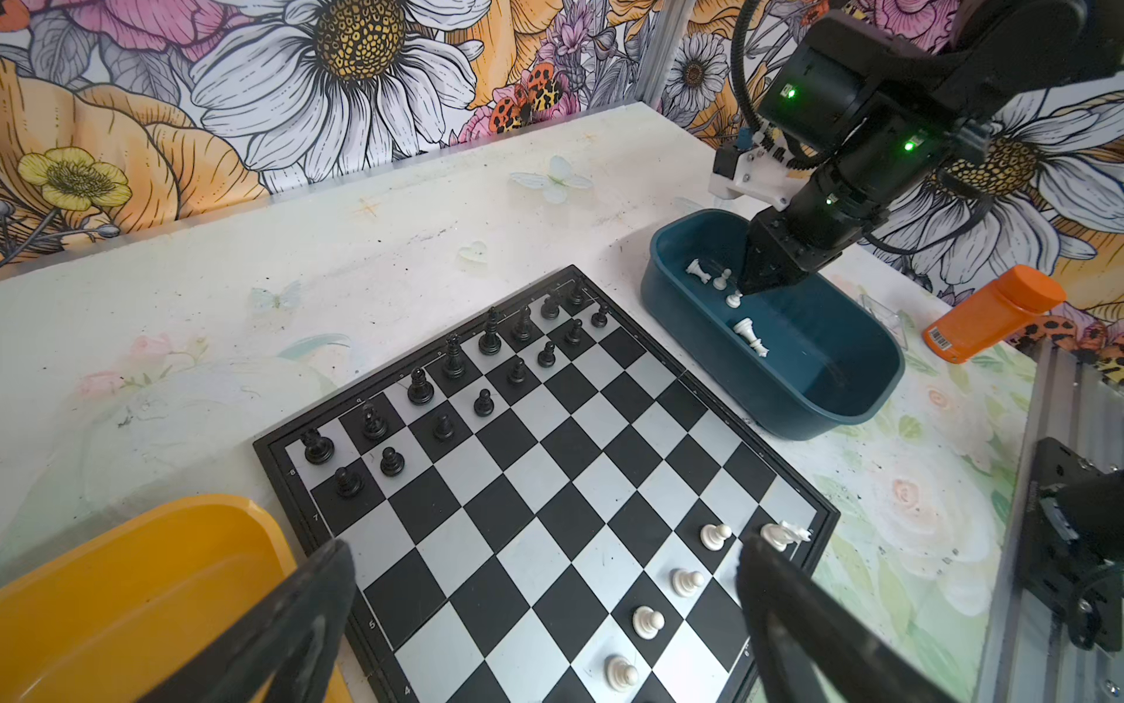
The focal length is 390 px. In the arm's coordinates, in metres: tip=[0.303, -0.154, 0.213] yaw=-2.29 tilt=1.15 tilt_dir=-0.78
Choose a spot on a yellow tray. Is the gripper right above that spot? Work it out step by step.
Yellow tray: pixel (107, 618)
Where the gripper would land: (498, 637)
Gap right in the picture ≈ -0.211 m
Gap up in the picture ≈ 0.007 m
Picture right, in the arm's axes = (cos(yaw), sin(yaw)) = (cos(-2.29), sin(-2.29)) = (-0.659, -0.752)
Picture up, in the arm's axes = (-sin(yaw), cos(yaw)) = (0.752, -0.659)
Move = gap right × picture right + gap up × picture up = -0.211 × (-0.659, -0.752) + 0.007 × (0.752, -0.659) = (0.144, 0.154) m
Goal = tip + move = (0.303, -0.154) + (0.144, 0.154) = (0.447, 0.000) m
Length of the move = √(0.144² + 0.154²) = 0.211 m
Lined up (within 0.02 m)? 0.211 ≥ 0.02, so no
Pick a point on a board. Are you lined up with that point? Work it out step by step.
Board: pixel (533, 525)
Where the gripper would land: (498, 637)
Gap right in the picture ≈ 0.020 m
Gap up in the picture ≈ 0.060 m
Picture right, in the arm's axes = (cos(yaw), sin(yaw)) = (cos(-2.29), sin(-2.29)) = (-0.659, -0.752)
Picture up, in the arm's axes = (-sin(yaw), cos(yaw)) = (0.752, -0.659)
Move = gap right × picture right + gap up × picture up = 0.020 × (-0.659, -0.752) + 0.060 × (0.752, -0.659) = (0.032, -0.055) m
Goal = tip + move = (0.303, -0.154) + (0.032, -0.055) = (0.335, -0.209) m
Length of the move = √(0.032² + (-0.055)²) = 0.064 m
Lined up (within 0.02 m)? 0.064 ≥ 0.02, so no
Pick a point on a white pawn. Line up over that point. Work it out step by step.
White pawn: pixel (712, 535)
Where the gripper would land: (498, 637)
Gap right in the picture ≈ 0.150 m
Gap up in the picture ≈ 0.057 m
Picture right, in the arm's axes = (cos(yaw), sin(yaw)) = (cos(-2.29), sin(-2.29)) = (-0.659, -0.752)
Picture up, in the arm's axes = (-sin(yaw), cos(yaw)) = (0.752, -0.659)
Move = gap right × picture right + gap up × picture up = 0.150 × (-0.659, -0.752) + 0.057 × (0.752, -0.659) = (-0.056, -0.150) m
Goal = tip + move = (0.303, -0.154) + (-0.056, -0.150) = (0.247, -0.304) m
Length of the move = √((-0.056)² + (-0.150)²) = 0.160 m
Lined up already (within 0.02 m)? 0.160 ≥ 0.02, so no
